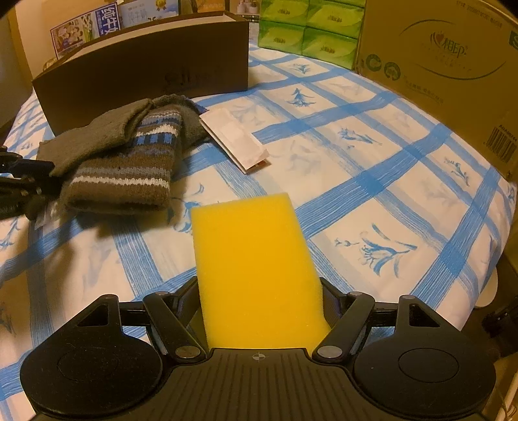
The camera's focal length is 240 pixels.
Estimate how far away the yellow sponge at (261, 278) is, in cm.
12.4
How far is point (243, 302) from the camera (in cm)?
11.4
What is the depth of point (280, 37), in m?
0.47
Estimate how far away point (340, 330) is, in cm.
6.8
